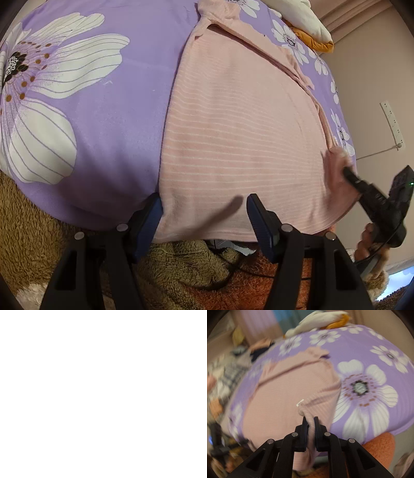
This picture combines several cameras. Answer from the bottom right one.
Q1. Does the spot at (345, 343) appear deeper in the image than the spot at (345, 385)? True or false?
A1. True.

Q2. Work out whether the spot at (365, 371) or the spot at (315, 457) is the more distant one. Use a full sentence.
A2. From the camera's viewpoint, the farther of the spot at (365, 371) and the spot at (315, 457) is the spot at (365, 371).

Q3. Range to the spot at (359, 365)? Use a full sentence.
A3. Along the camera's viewing axis, the spot at (359, 365) is 8.2 inches out.

Q4. Work out how far the spot at (287, 419) is from the camera's viewpoint. Tell me briefly.
A4. The spot at (287, 419) is at a depth of 6.7 inches.

Q5. How far back from the lens is the spot at (259, 432)? Tell me briefly.
A5. The spot at (259, 432) sits 6.8 inches from the camera.

Q6. Find the real distance, not the image one, between the spot at (359, 365) and the spot at (345, 343). Use a full sentence.
A6. Measured in 3D, the distance from the spot at (359, 365) to the spot at (345, 343) is 8.8 inches.

